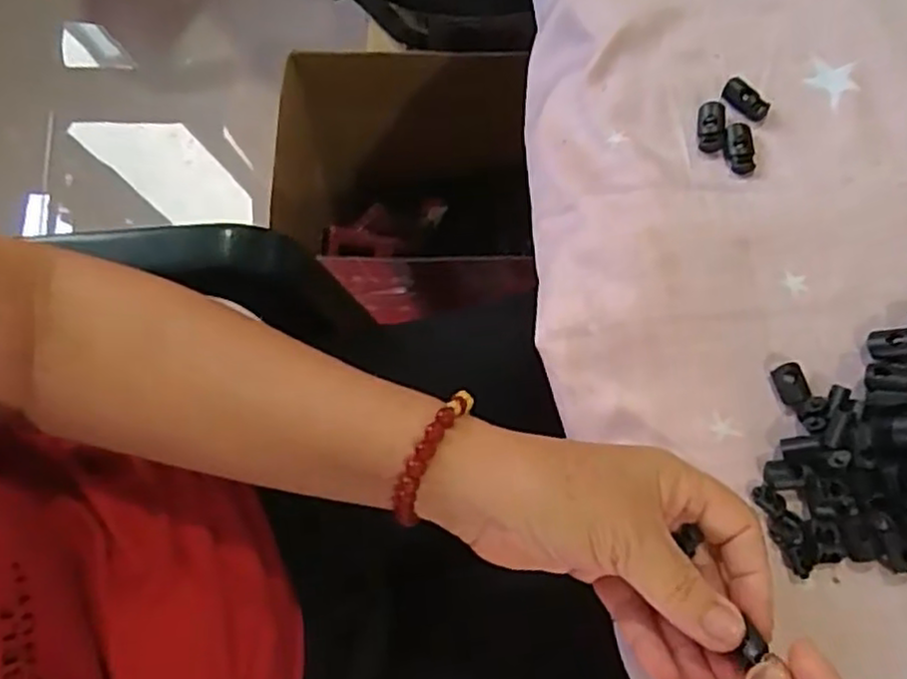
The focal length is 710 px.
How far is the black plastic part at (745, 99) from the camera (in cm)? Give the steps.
Edges: (725, 84), (766, 117)
True span ≈ 3.0 cm
Span in the image = √((766 - 725)² + (117 - 84)²) = 53 px
Depth = focal length · true span / span in the image = 710 · 3.0 / 53 = 40.2 cm
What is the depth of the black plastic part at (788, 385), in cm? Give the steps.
Edges: (782, 364), (802, 406)
True span ≈ 2.3 cm
Span in the image = √((802 - 782)² + (406 - 364)²) = 47 px
Depth = focal length · true span / span in the image = 710 · 2.3 / 47 = 34.7 cm
